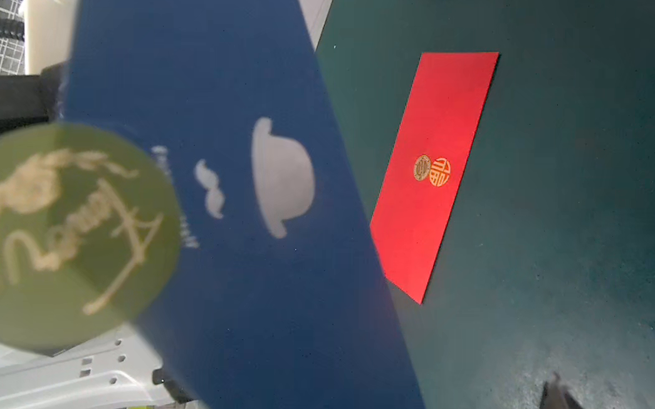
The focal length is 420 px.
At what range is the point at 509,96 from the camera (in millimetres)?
325

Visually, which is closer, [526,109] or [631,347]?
[631,347]

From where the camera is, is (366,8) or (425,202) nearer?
(425,202)

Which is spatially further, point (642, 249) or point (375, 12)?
point (375, 12)

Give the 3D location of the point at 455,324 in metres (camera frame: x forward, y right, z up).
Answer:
(0.331, 0.103, -0.089)

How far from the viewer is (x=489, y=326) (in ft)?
0.996

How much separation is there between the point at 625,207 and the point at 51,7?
311 mm

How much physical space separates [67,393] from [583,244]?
0.448 metres

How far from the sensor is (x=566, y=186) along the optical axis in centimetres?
27.1

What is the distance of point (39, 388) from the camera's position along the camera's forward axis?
419 millimetres

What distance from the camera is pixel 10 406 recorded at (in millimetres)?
419

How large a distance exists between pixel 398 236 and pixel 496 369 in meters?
0.149

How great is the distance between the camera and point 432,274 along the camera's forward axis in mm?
362

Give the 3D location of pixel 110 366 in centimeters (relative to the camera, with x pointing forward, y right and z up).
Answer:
(41.9, -19.2, -13.4)

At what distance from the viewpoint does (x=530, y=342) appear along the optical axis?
274 mm

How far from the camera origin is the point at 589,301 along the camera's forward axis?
9.69 inches

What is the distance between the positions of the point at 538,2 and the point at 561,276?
0.207 metres

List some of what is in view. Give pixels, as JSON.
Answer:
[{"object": "round green sticker", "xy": [52, 237]}]
